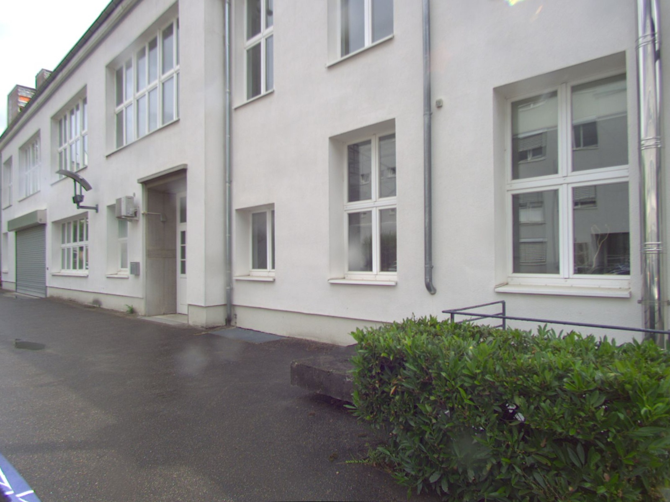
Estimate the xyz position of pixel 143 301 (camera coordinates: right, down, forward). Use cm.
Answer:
(-502, 129, 1079)

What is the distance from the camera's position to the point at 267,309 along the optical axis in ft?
26.6

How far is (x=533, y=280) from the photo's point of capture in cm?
520

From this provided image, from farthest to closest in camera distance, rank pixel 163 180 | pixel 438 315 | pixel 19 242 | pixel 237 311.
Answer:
pixel 19 242
pixel 163 180
pixel 237 311
pixel 438 315

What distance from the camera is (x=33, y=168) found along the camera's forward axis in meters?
20.7

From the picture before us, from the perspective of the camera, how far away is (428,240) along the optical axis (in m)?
5.54

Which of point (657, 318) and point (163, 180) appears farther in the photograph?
point (163, 180)

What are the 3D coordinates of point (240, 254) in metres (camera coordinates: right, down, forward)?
(-2.04, 0.07, 8.93)

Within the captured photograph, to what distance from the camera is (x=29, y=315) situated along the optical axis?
12295 millimetres

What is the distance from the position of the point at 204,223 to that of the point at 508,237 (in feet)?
19.6

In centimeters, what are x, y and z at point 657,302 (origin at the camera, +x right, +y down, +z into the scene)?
(308, 48, 409)

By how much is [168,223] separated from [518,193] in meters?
8.93

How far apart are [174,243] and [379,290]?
23.4 feet

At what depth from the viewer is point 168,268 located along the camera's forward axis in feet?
36.5

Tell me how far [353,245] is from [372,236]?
62cm

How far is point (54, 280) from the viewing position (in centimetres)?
1663

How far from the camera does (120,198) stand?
1183 centimetres

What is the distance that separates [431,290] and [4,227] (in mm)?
28127

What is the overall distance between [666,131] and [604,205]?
20.3 feet

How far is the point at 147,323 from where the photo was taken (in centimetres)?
1038

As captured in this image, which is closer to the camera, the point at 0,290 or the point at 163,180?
the point at 163,180

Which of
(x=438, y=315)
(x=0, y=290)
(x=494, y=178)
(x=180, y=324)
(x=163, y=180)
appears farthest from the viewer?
(x=0, y=290)

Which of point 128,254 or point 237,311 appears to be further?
point 128,254
